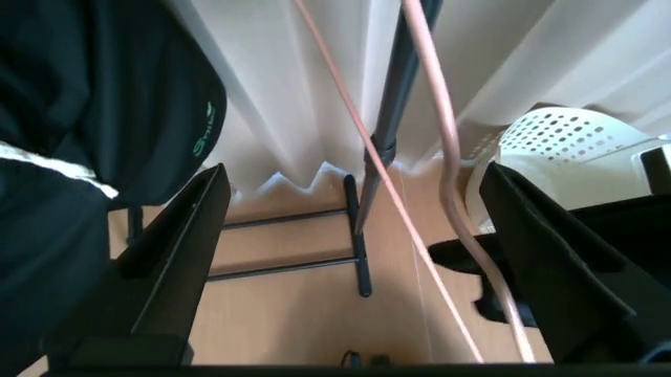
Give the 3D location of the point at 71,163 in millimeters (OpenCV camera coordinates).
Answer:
(-245, -21, 319)

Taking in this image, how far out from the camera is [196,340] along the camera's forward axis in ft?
3.584

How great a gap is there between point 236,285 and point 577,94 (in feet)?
3.647

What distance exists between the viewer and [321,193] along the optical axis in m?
1.208

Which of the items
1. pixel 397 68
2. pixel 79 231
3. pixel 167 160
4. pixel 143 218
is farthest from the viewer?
pixel 143 218

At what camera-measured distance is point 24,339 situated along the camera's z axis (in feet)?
1.298

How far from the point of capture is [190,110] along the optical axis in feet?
1.538

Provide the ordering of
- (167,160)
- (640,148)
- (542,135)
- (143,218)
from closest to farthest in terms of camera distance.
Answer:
(167,160) → (640,148) → (542,135) → (143,218)

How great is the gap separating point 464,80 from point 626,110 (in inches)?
22.79

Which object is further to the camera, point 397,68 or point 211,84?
point 211,84

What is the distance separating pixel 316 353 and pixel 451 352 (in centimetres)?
41.6

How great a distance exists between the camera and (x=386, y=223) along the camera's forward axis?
1.165 metres

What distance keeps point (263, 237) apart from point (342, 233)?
0.882 feet

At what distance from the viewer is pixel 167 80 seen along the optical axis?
392 mm

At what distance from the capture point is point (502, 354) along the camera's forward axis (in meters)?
1.041

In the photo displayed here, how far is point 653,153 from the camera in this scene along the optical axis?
896 mm

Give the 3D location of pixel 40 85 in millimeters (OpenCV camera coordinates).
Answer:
(-247, -85, 287)

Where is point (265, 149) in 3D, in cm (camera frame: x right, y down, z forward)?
(-18.8, -10.4, 95.7)

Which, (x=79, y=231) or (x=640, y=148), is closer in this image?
(x=79, y=231)

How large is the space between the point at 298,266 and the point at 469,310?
561mm

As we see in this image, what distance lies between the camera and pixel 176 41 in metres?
0.382

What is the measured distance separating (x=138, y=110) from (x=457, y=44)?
482 mm
